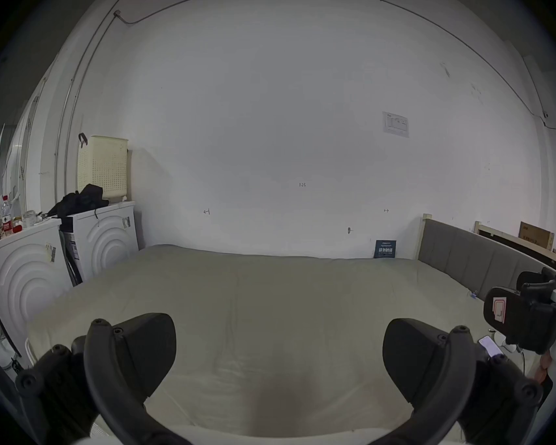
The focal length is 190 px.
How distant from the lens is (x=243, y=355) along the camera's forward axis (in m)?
0.404

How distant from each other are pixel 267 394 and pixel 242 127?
4.294 ft

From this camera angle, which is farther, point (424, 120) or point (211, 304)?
point (424, 120)

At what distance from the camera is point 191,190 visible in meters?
1.205

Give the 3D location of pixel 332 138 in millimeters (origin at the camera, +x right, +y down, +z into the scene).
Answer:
(349, -547, 1096)

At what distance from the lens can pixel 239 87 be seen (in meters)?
1.043

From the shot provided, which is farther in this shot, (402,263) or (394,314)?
(402,263)

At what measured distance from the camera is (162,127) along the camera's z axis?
1123 mm

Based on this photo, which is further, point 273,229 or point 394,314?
point 273,229

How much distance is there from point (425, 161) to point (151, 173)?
211.2 cm

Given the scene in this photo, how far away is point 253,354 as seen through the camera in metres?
0.411

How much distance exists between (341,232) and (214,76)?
144.3 centimetres

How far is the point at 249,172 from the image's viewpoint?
116.2 centimetres

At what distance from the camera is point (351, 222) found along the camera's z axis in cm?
119.1

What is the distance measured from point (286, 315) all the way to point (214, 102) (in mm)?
1339

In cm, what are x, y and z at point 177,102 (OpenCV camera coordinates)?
(-75.0, -91.1, 107.6)

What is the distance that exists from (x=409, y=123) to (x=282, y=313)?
1.500m

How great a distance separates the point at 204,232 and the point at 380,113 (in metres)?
1.511

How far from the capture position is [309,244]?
1.226 m

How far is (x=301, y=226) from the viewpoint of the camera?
1209 millimetres

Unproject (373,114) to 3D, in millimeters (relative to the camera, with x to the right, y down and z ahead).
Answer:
(659, -760, 1041)
